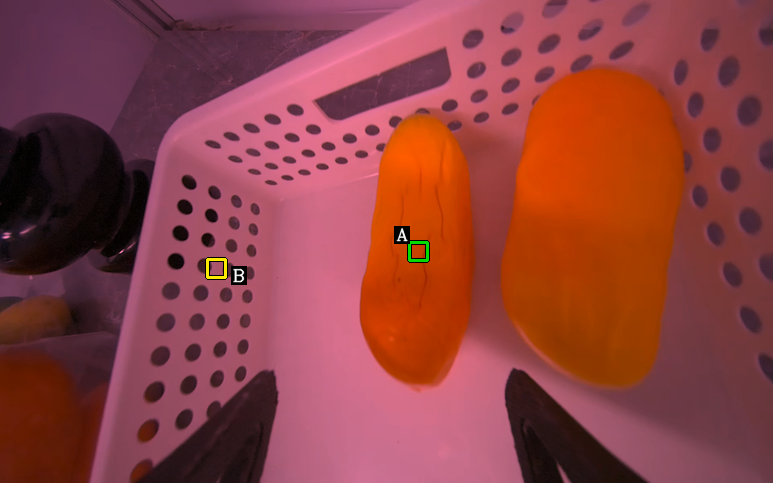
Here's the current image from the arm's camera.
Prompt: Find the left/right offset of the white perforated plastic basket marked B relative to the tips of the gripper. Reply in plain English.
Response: The side offset from the fingertips to the white perforated plastic basket marked B works out to 4.1 inches to the left.

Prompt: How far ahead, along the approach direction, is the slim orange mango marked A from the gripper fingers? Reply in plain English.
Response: Looking down the gripper's axis, the fingertips are behind the slim orange mango marked A by 1.4 inches.

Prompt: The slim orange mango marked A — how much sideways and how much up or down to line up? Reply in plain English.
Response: Aiming the tool tip at the slim orange mango marked A without moving forward requires 0.5 inches to the right and 1.3 inches up.

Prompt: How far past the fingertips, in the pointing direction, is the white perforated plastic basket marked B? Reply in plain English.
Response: The white perforated plastic basket marked B lies ahead of the gripper tips, along the gripper axis, by 2.9 inches.

